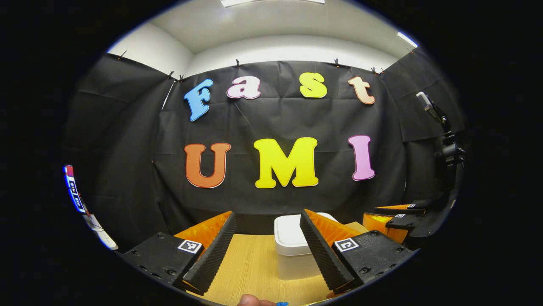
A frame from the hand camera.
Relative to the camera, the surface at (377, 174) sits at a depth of 61 cm.
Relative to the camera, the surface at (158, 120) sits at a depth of 67 cm.
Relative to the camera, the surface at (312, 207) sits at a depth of 66 cm.
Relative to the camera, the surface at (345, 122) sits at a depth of 69 cm.
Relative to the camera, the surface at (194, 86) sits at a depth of 74 cm.
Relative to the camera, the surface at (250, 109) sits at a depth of 71 cm.
